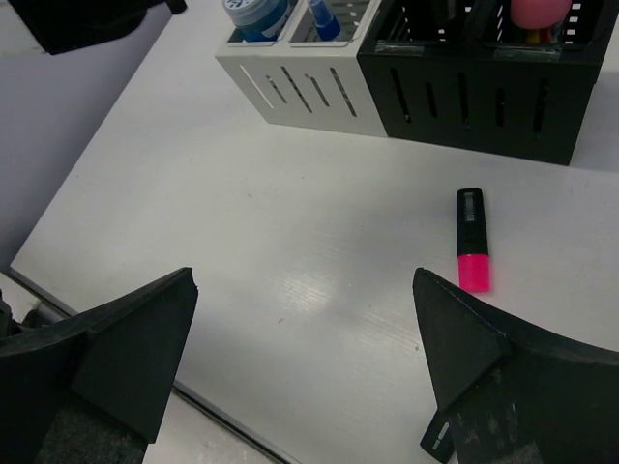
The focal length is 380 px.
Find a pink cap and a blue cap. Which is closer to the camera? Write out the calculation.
Pink cap: pixel (474, 274), depth: about 33.7 cm
Blue cap: pixel (324, 19), depth: about 37.5 cm
Comparison: 33.7 < 37.5
Closer: pink cap
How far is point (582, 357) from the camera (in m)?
0.06
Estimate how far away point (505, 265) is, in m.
0.34
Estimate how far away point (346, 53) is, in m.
0.35
